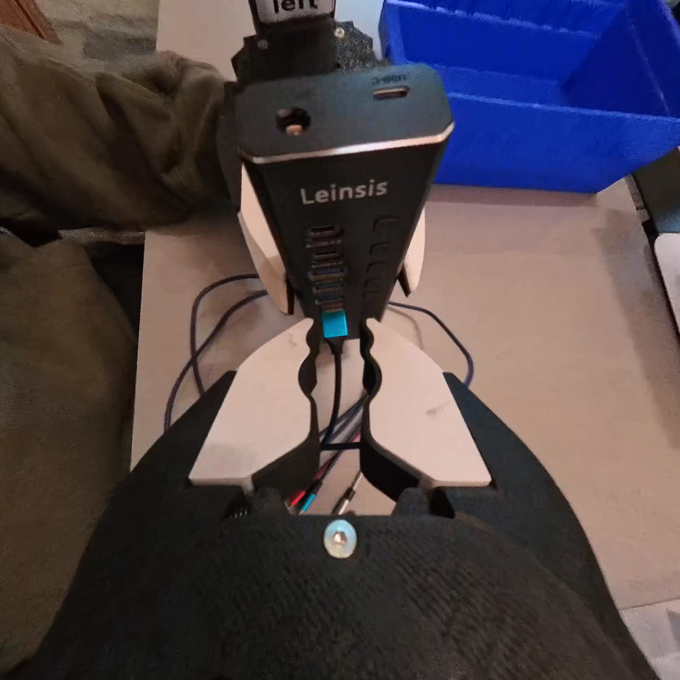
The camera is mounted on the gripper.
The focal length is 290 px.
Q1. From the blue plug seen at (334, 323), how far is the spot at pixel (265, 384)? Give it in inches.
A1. 2.7 inches

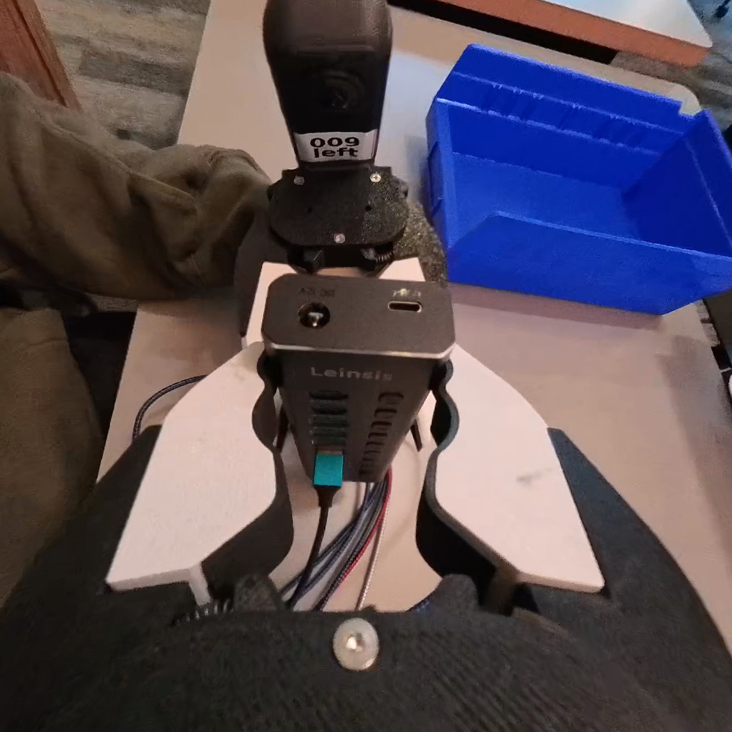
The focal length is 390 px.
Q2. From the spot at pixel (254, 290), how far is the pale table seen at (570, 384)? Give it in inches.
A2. 12.5 inches

